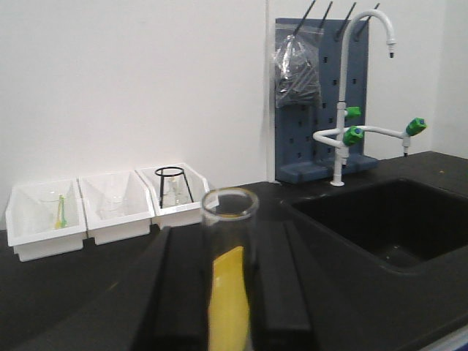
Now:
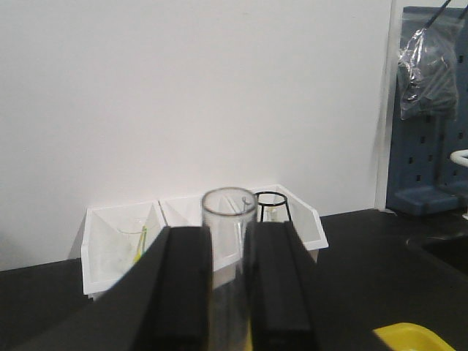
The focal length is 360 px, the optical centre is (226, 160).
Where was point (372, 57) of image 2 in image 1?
[254, 58]
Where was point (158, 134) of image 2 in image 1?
[74, 122]
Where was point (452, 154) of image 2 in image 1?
[314, 134]
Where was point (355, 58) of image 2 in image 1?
[239, 59]
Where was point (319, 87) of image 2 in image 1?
[212, 82]
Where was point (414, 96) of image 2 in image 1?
[285, 89]
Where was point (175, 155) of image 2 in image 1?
[90, 139]
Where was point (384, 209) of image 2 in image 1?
[273, 181]
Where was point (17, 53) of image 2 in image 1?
out of view
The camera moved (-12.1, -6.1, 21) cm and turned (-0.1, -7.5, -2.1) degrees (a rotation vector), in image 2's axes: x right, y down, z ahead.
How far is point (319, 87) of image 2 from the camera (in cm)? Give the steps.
Match in image 1: (212, 82)
Lens distortion: small
With the camera's turn undone = (212, 82) rotated by (0.1, 7.5, 2.1) degrees = (262, 81)
Shift in x = 262 - 319 = -57 px
Pixels from centre = 262 - 226 = 36 px
Depth = (focal length * move right - pixels from centre * move ahead) / shift = (360 * (-12.1) - 36 * 21) / (-57) = (-4356 - 756) / (-57) = -5112 / (-57) = 89.7 cm
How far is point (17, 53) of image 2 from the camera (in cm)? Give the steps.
Match in image 1: out of view, so can't triangulate
Depth: about 68.9 cm
